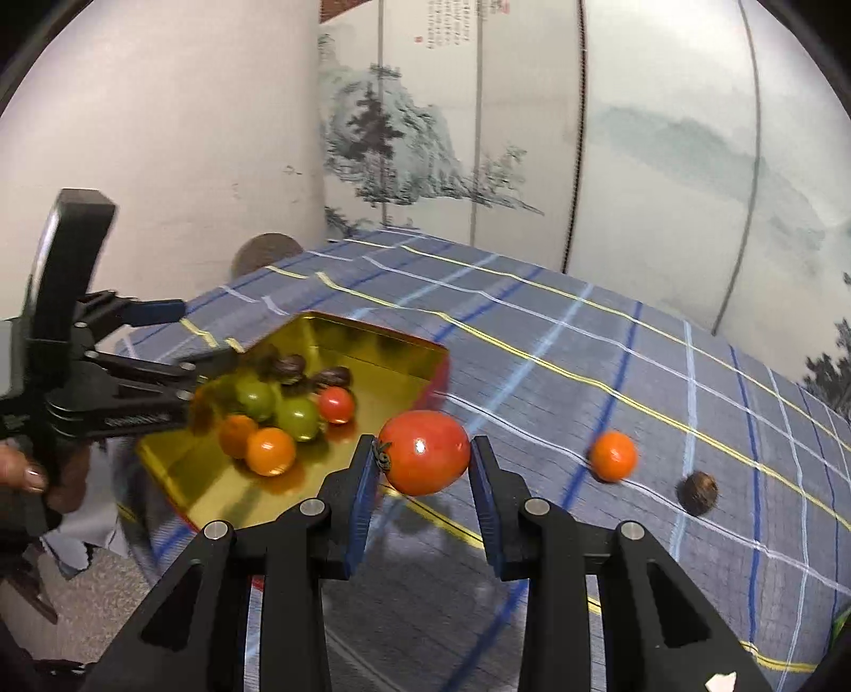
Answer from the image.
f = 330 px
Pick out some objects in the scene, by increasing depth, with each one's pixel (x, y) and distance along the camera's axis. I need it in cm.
- small orange fruit: [613, 456]; 21.2 cm
- small orange fruit: [271, 451]; 21.6 cm
- small orange fruit: [234, 431]; 22.7 cm
- green fruit: [298, 417]; 24.2 cm
- green fruit: [256, 398]; 25.8 cm
- small red tomato: [336, 405]; 26.4 cm
- dark brown date: [340, 376]; 28.8 cm
- dark brown date: [290, 369]; 30.5 cm
- gold box: [393, 373]; 33.2 cm

